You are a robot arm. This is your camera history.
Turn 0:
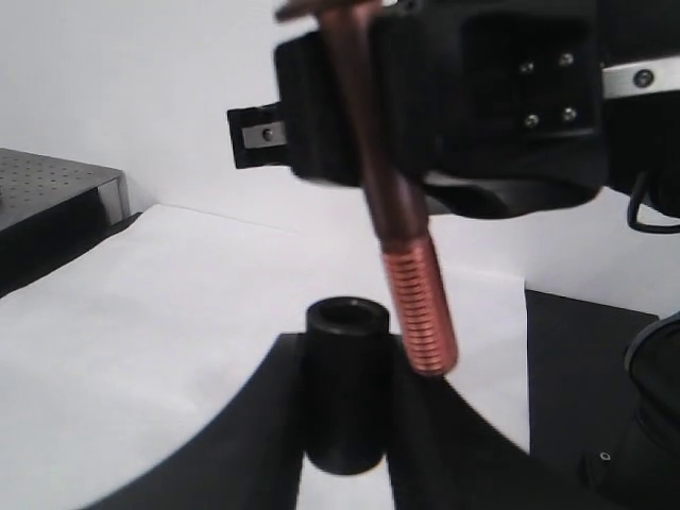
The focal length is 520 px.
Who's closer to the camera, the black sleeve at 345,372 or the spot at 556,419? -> The black sleeve at 345,372 is the nearer one.
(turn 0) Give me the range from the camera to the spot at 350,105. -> Approximately 83 mm.
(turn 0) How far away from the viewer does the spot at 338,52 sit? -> Roughly 80 mm.
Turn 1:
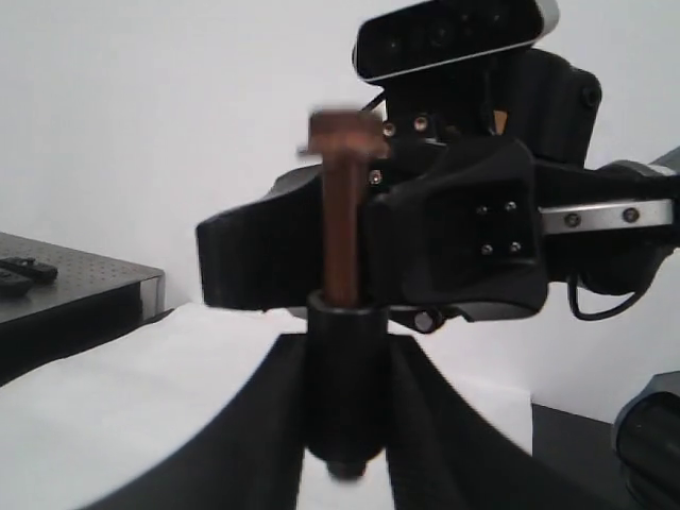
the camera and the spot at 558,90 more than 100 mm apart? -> Yes
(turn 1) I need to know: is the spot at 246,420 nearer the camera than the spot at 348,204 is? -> Yes
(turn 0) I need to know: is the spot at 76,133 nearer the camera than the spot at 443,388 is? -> No
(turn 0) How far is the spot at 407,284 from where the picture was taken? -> 89 mm, roughly.
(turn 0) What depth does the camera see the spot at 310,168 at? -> The camera is 86 mm from the spot at 310,168.
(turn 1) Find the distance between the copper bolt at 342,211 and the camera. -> Close to 102 mm.
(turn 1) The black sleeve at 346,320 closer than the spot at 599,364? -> Yes
